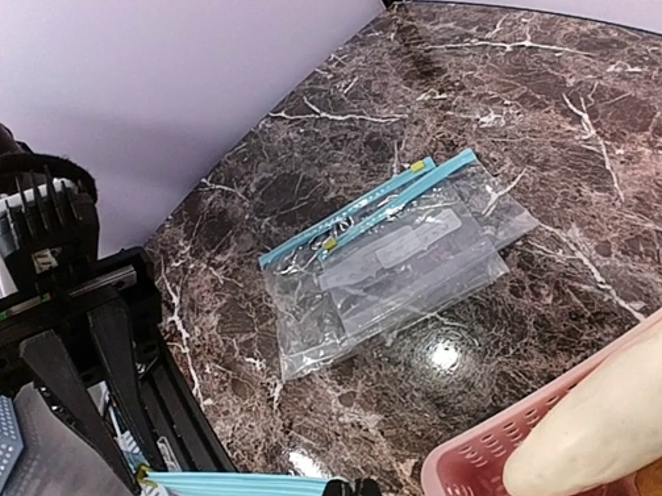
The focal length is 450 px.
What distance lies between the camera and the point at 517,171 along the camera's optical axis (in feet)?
1.394

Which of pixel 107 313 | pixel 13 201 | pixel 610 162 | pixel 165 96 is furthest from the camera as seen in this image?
pixel 165 96

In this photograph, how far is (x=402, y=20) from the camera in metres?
0.737

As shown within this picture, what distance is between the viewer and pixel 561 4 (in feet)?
1.782

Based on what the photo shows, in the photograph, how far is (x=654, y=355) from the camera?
18.0cm

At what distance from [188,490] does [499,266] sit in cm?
31.1

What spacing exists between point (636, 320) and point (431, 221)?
0.215 m

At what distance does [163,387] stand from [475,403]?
0.366 metres

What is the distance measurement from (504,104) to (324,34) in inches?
17.90

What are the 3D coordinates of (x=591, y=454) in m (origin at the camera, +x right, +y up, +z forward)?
(0.130, -0.102, 0.183)

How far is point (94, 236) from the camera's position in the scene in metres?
0.143

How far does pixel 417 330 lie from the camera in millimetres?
383

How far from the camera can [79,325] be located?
0.597 ft

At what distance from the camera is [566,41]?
0.499 m

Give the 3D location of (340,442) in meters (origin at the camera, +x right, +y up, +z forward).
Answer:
(0.007, -0.165, 0.358)

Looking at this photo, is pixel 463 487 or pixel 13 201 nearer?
pixel 13 201

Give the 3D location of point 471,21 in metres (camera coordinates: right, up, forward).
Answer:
(0.217, 0.359, 0.627)

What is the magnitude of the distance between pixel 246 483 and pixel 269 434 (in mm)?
297

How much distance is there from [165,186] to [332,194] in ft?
1.166

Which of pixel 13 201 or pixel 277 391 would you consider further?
pixel 277 391

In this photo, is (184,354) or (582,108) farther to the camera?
(184,354)

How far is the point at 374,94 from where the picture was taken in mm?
631

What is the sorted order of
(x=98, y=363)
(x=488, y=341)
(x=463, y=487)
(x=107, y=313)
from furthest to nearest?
1. (x=488, y=341)
2. (x=463, y=487)
3. (x=98, y=363)
4. (x=107, y=313)
